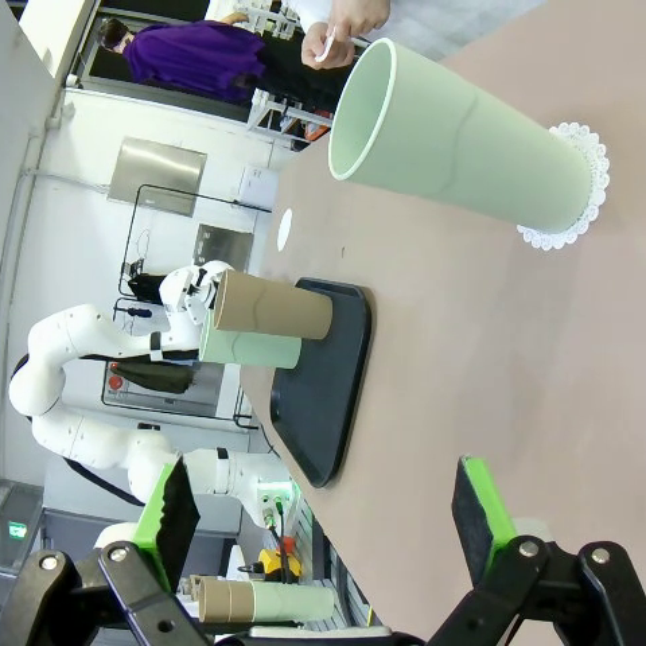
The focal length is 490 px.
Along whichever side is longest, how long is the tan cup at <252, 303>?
About 16.2 cm, I think.
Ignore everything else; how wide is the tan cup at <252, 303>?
Something like 7.2 cm.
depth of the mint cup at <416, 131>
I'd say 22.6 cm.
